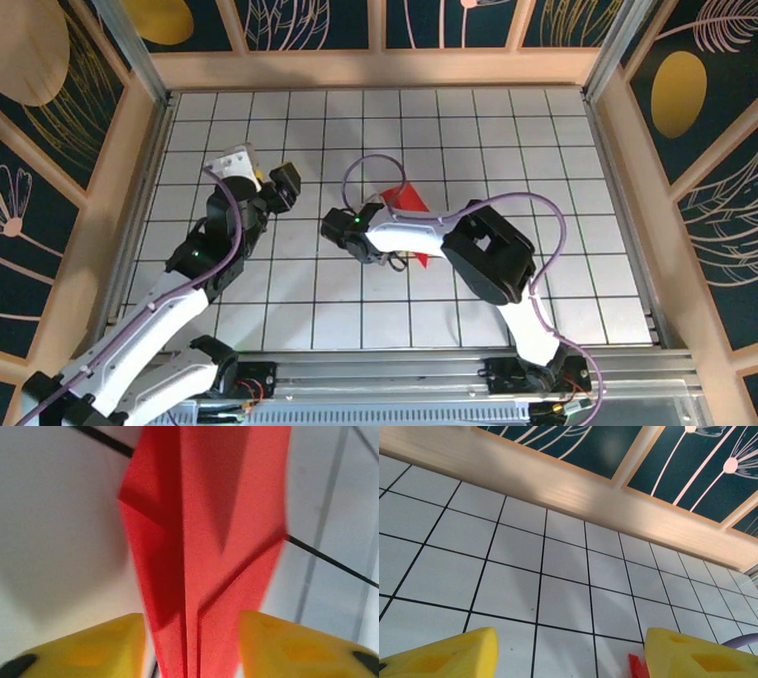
> Left of the end effector or right of it, where's the red paper at (219,497)?
a: right
b: left
a
> Forward distance along the approach axis, fingertips to the red paper at (219,497)?
a: 4cm
b: 9cm
a
